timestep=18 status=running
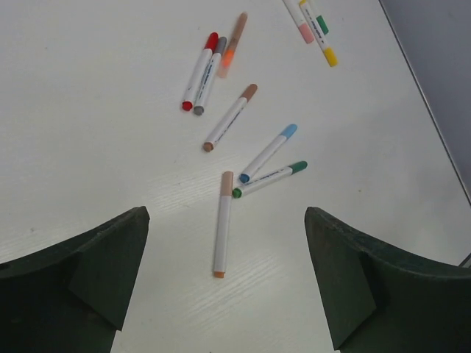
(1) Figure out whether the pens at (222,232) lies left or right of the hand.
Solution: left
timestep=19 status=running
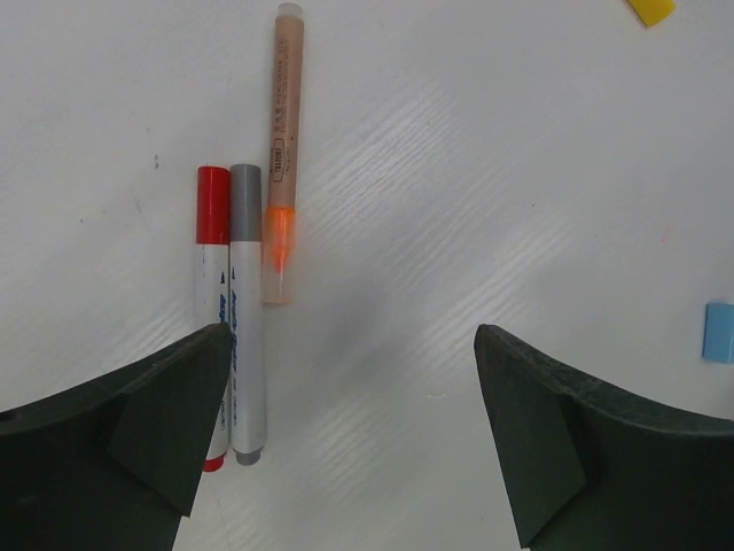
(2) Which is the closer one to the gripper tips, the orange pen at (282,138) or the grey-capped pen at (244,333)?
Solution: grey-capped pen
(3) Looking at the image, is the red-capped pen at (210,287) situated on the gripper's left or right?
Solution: left
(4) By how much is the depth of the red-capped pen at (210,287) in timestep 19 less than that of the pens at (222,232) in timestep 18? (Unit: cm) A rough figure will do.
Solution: 16
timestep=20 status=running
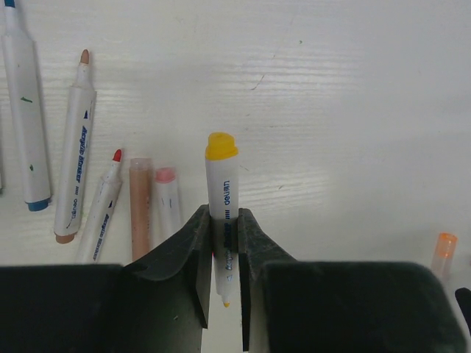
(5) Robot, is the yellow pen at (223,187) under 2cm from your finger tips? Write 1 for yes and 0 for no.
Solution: 0
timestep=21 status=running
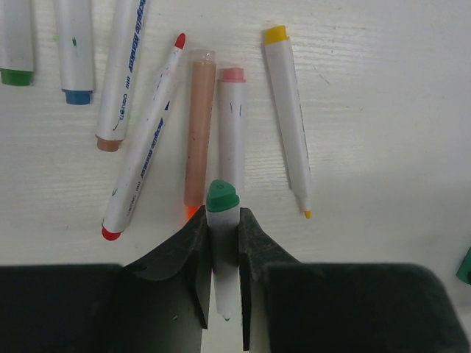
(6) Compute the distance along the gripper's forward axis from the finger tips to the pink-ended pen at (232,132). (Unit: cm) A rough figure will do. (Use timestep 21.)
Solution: 4
